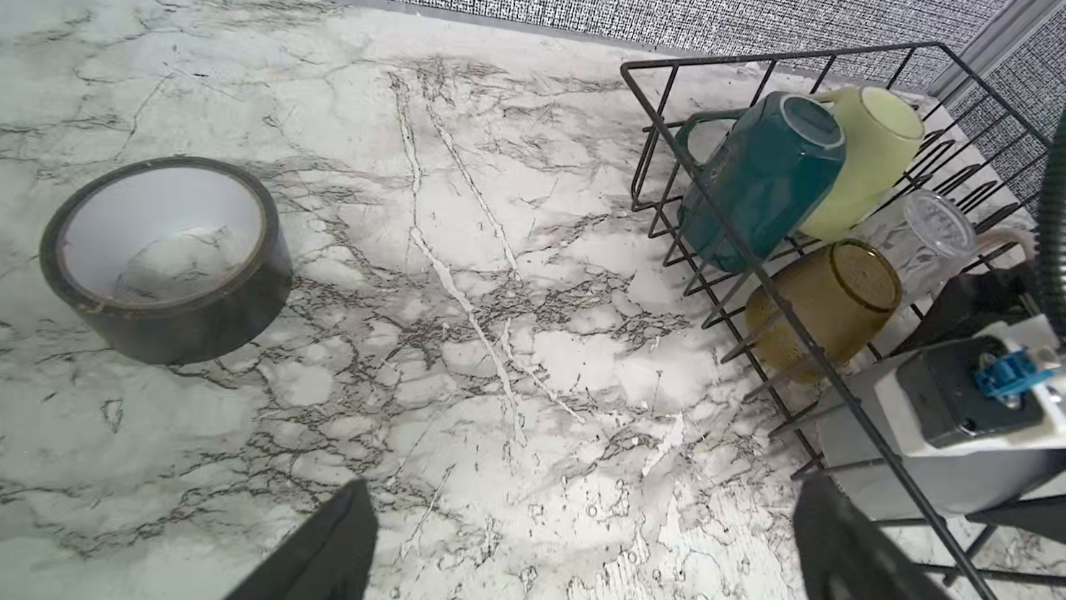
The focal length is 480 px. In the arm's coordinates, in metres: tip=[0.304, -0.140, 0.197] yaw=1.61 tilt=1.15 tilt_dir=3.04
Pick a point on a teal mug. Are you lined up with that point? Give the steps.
Teal mug: at (774, 166)
Spot straight below the gripper: (459, 588)
Offset right in the image ≈ 0.154 m
Offset up in the image ≈ 0.202 m
Image right, in the arm's axes = (cos(yaw), sin(yaw)) = (cos(1.61), sin(1.61)) = (-0.039, 0.999)
Image up, in the arm's axes = (-sin(yaw), cos(yaw)) = (-0.999, -0.039)
Move = offset right × image right + offset up × image up = 0.154 × (-0.039, 0.999) + 0.202 × (-0.999, -0.039) = (-0.208, 0.146) m
Target = tip + move = (0.304, -0.140) + (-0.208, 0.146) = (0.096, 0.006) m
Length of the move = √((-0.208)² + 0.146²) = 0.254 m
Lined up (within 0.02 m)? 0.254 ≥ 0.02, so no
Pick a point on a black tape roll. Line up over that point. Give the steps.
Black tape roll: at (164, 250)
Spot straight below the gripper: (459, 588)
Offset right in the image ≈ -0.192 m
Offset up in the image ≈ 0.149 m
Image right, in the arm's axes = (cos(yaw), sin(yaw)) = (cos(1.61), sin(1.61)) = (-0.039, 0.999)
Image up, in the arm's axes = (-sin(yaw), cos(yaw)) = (-0.999, -0.039)
Move = offset right × image right + offset up × image up = -0.192 × (-0.039, 0.999) + 0.149 × (-0.999, -0.039) = (-0.141, -0.198) m
Target = tip + move = (0.304, -0.140) + (-0.141, -0.198) = (0.163, -0.338) m
Length of the move = √((-0.141)² + (-0.198)²) = 0.243 m
Already lined up (within 0.02 m)? 0.243 ≥ 0.02, so no
